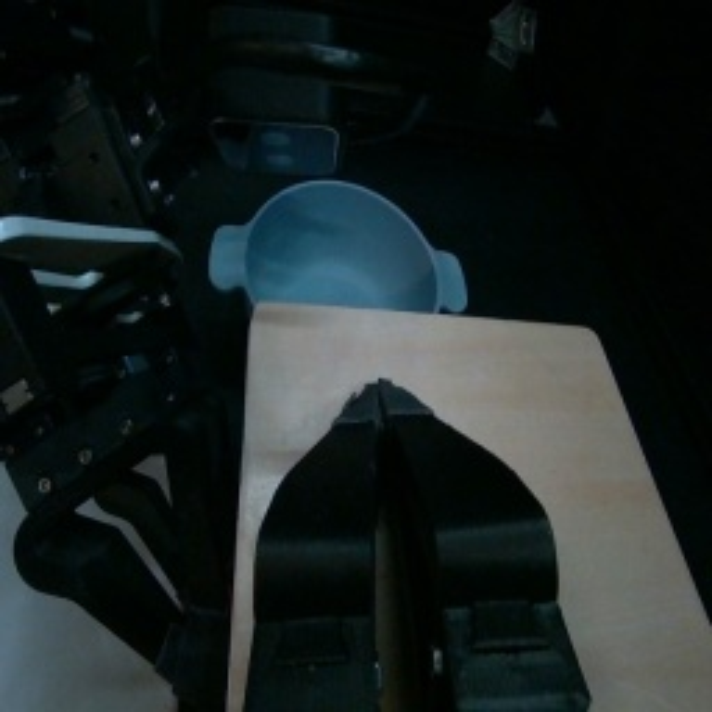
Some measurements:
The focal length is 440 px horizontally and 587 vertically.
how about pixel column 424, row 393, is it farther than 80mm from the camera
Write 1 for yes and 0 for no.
1

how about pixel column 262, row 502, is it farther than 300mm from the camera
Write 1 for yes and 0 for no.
0

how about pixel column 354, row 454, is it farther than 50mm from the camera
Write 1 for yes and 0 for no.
1

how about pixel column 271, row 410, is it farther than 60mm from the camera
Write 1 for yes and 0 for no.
1

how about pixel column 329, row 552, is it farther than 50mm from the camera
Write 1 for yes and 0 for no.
1

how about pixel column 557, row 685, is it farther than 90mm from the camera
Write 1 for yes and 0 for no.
0

